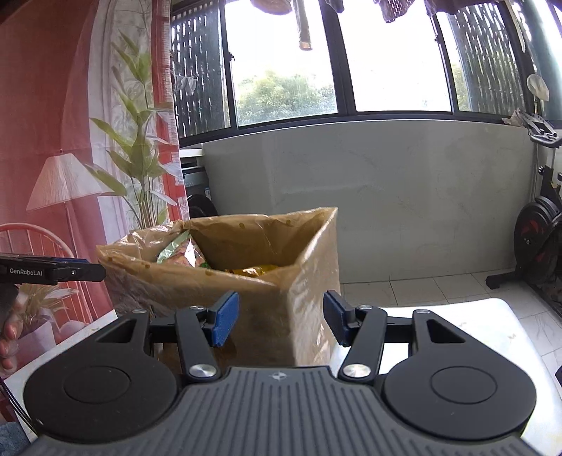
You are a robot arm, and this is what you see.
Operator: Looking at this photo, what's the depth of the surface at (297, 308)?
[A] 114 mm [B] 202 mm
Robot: B
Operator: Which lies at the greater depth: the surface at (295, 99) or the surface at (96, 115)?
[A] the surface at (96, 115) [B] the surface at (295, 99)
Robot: B
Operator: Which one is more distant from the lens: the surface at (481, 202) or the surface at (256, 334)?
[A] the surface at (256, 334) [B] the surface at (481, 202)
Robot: B
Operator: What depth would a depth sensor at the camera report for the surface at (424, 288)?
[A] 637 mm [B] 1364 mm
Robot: B
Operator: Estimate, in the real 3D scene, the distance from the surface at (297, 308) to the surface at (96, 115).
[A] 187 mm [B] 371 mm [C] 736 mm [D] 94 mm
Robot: C
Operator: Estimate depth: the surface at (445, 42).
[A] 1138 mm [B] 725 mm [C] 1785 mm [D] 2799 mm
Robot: A
